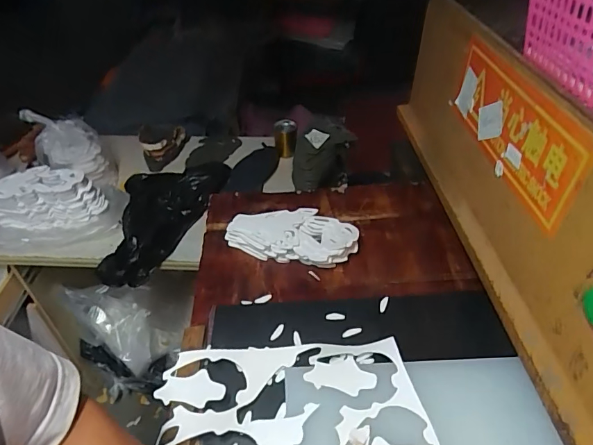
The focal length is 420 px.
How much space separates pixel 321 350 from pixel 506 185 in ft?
1.174

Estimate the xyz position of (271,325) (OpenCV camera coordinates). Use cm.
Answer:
(-4.0, 16.5, 66.8)

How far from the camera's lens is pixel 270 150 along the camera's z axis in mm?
1307

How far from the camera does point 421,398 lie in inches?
22.30

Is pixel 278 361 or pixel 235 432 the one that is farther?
pixel 278 361

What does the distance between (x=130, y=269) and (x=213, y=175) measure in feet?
1.099

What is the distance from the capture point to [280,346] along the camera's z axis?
2.091 feet

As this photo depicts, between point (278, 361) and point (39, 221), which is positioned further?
point (39, 221)

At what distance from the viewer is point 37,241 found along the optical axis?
3.343ft

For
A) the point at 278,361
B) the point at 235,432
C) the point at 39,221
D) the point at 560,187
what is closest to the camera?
the point at 560,187

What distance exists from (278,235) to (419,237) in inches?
10.78

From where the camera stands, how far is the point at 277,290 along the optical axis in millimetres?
735

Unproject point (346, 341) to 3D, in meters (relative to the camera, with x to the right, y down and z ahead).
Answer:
(0.077, 0.183, 0.640)

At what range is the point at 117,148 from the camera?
136.2 cm

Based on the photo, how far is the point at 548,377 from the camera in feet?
1.633

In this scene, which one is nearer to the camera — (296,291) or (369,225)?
(296,291)

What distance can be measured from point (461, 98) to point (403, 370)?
45.8 cm

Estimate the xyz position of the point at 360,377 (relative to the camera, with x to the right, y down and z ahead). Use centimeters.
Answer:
(8.7, 21.3, 57.0)

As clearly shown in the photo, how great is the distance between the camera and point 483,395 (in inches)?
21.46

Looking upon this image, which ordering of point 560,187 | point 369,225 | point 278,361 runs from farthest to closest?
1. point 369,225
2. point 278,361
3. point 560,187

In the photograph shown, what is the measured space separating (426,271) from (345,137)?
46.1cm

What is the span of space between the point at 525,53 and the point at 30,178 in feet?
3.398

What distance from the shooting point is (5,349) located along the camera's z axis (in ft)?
0.983
